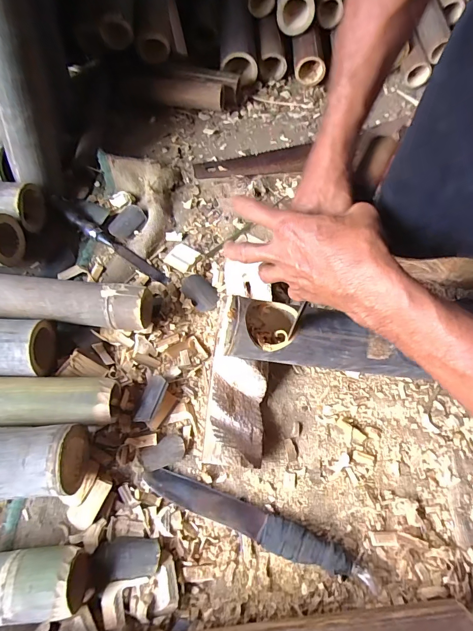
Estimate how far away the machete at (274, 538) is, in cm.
41.7
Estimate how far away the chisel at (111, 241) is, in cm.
57.1
